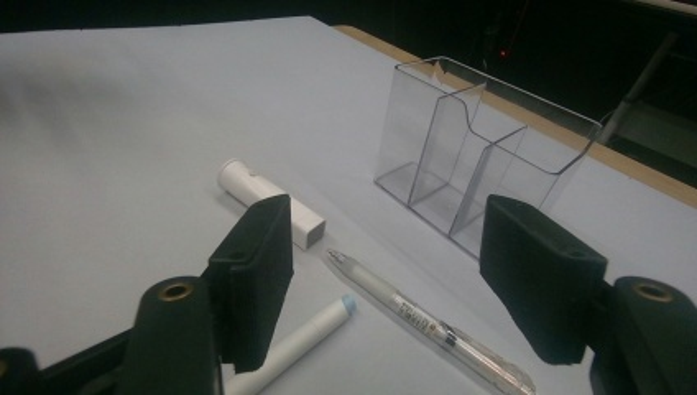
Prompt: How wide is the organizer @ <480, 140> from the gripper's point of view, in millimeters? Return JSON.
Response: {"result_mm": 124}

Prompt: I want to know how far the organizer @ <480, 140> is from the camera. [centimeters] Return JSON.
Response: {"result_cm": 21.5}

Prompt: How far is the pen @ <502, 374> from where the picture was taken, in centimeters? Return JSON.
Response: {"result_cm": 19.0}

